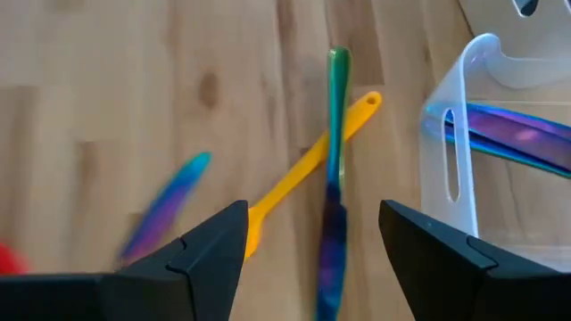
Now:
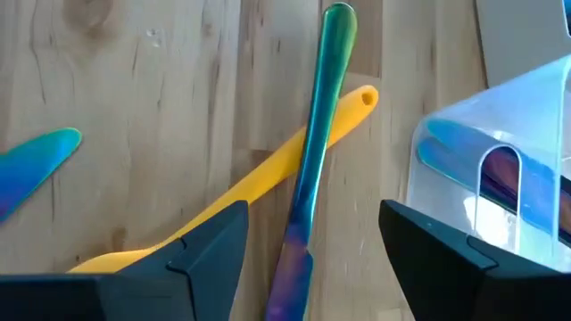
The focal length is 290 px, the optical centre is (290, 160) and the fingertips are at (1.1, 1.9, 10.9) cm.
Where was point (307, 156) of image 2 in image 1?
[332, 147]
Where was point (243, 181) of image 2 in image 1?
[295, 165]
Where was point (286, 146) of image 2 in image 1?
[318, 143]
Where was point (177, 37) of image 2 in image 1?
[249, 93]
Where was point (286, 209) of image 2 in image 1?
[324, 181]
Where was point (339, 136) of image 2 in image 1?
[353, 128]
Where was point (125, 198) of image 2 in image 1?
[234, 184]
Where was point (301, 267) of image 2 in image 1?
[337, 217]
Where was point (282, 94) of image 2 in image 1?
[313, 111]
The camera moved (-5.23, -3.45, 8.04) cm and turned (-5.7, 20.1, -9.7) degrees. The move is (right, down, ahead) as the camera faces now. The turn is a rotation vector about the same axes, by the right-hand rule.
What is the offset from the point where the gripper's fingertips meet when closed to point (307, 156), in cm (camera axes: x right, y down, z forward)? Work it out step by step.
Match in image 1: (332, 147)
Lens distortion: small
Corrected for the turn = (332, 147) rotated by (5.7, -20.1, 9.7) degrees = (234, 116)
Disparity in x = 234 - 307 = -73 px
Pixels from centre = 234 - 290 = -56 px
Depth = (focal length * move right - pixels from centre * move ahead) / disparity = (290 * (-5.23) - (-56) * 8.04) / (-73) = (-1516.7 - (-450.24)) / (-73) = -1066.46 / (-73) = 14.6 cm
Right of the camera = (x - centre x) * depth / focal length = (307 - 290) * 14.6 / 290 = 0.9 cm
Down from the camera = (y - centre y) * depth / focal length = (156 - 160) * 14.6 / 290 = -0.2 cm
From the fingertips = (right, down, depth) - fingertips = (0.9, -0.2, 14.6) - (1.1, 1.9, 10.9) = (-0.2, -2.1, 3.7) cm
Between the fingers? no
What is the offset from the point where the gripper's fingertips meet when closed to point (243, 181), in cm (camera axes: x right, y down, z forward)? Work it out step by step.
Match in image 1: (295, 165)
Lens distortion: small
Corrected for the turn = (295, 165) rotated by (5.7, -20.1, 9.7) degrees = (191, 127)
Disparity in y = 127 - 181 = -54 px
Pixels from centre = 127 - 160 = -33 px
Depth = (focal length * move down - pixels from centre * move ahead) / disparity = (290 * (-3.45) - (-33) * 8.04) / (-54) = (-1000.5 - (-265.32)) / (-54) = -735.18 / (-54) = 13.6 cm
Right of the camera = (x - centre x) * depth / focal length = (243 - 290) * 13.6 / 290 = -2.2 cm
Down from the camera = (y - centre y) * depth / focal length = (181 - 160) * 13.6 / 290 = 1.0 cm
From the fingertips = (right, down, depth) - fingertips = (-2.2, 1.0, 13.6) - (1.1, 1.9, 10.9) = (-3.3, -0.9, 2.7) cm
Between the fingers? no
